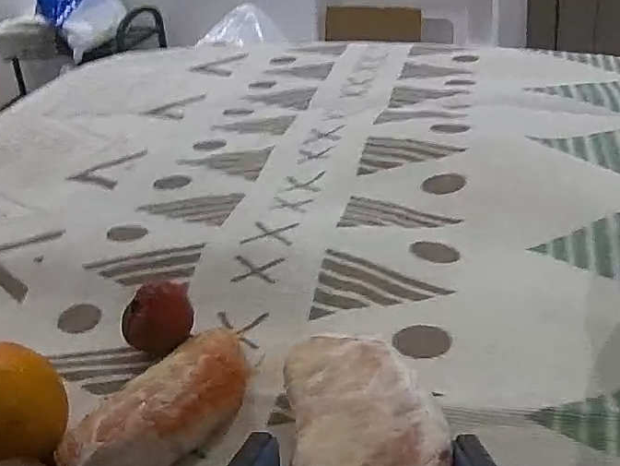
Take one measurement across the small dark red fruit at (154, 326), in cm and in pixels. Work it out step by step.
Real span ~ 2.5 cm
Edge pixels: (142, 350), (178, 283)
Span in pixels = sqrt((178 - 142)**2 + (350 - 283)**2) = 76 px
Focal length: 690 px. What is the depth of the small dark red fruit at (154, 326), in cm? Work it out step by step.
Depth = focal length * real span / span in pixels = 690 * 2.5 / 76 = 22.7 cm
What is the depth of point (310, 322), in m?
0.232
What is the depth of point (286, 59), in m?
0.464
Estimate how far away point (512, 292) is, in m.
0.235
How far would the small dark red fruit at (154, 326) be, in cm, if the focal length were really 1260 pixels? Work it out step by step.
Depth = focal length * real span / span in pixels = 1260 * 2.5 / 76 = 41.4 cm
